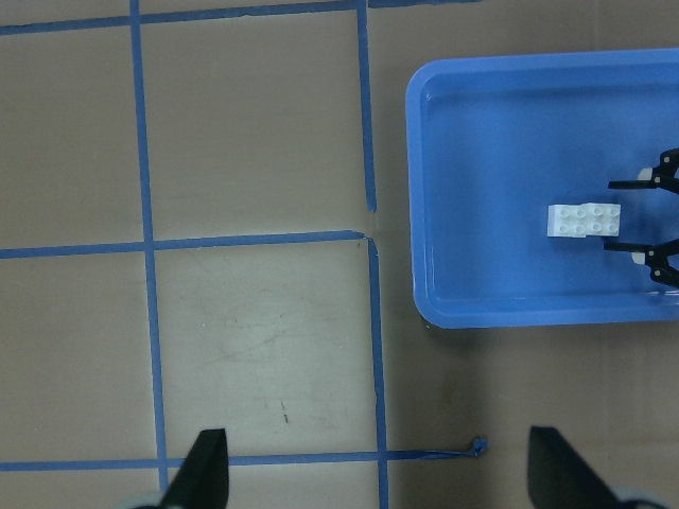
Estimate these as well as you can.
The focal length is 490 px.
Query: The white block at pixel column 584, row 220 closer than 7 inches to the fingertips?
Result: No.
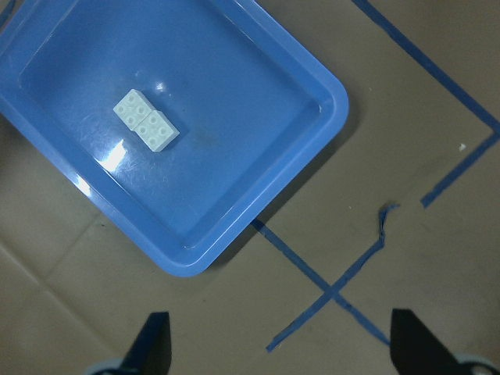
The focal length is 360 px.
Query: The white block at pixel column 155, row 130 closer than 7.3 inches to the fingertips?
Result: No.
